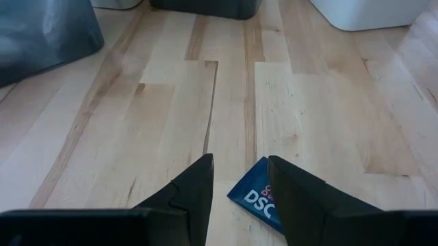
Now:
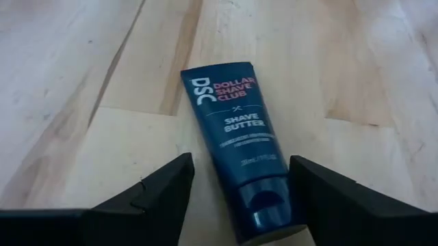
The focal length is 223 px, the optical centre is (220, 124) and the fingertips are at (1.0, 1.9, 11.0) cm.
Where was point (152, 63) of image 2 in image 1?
[231, 143]
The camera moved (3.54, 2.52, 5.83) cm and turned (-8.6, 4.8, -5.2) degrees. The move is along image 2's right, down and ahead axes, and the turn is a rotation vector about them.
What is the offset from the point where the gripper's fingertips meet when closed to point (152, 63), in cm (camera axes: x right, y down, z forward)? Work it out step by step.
Same point in image 1: (231, 143)
Lens distortion: small
With the camera's turn undone = (231, 143) rotated by (8.6, -4.8, 5.2) degrees = (212, 110)
Disparity in x = 212 - 152 = 60 px
Pixels from centre = 212 - 220 = -8 px
Depth = (focal length × move right - pixels from centre × move ahead) / disparity = (223 × 3.54 - (-8) × 5.83) / 60 = (789.42 - (-46.64)) / 60 = 836.06 / 60 = 13.9 cm
Right of the camera = (x - centre x) × depth / focal length = (152 - 220) × 13.9 / 223 = -4.2 cm
Down from the camera = (y - centre y) × depth / focal length = (63 - 124) × 13.9 / 223 = -3.8 cm
From the fingertips = (right, down, depth) - fingertips = (-4.2, -3.8, 13.9) - (1.0, 1.9, 11.0) = (-5.2, -5.7, 2.9) cm
Would the fingertips close on that exact spot? no
